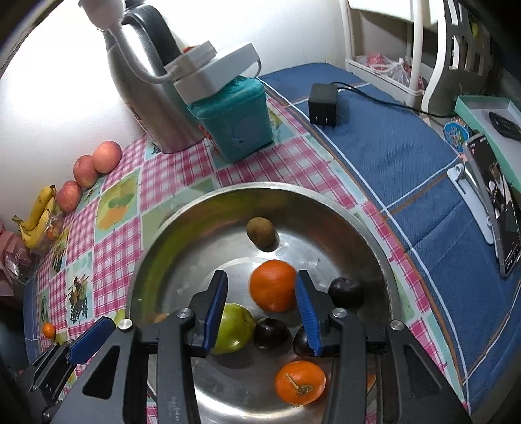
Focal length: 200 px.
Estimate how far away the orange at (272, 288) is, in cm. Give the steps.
Real size ≈ 3.9 cm
Edges: (272, 312), (273, 259)
Apparent size = √((273 - 272)² + (312 - 259)²) = 53 px
Depth = focal length × real size / apparent size = 200 × 3.9 / 53 = 14.7 cm
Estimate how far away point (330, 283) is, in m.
0.140
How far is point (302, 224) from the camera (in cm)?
17.2
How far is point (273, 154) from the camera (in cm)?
23.6
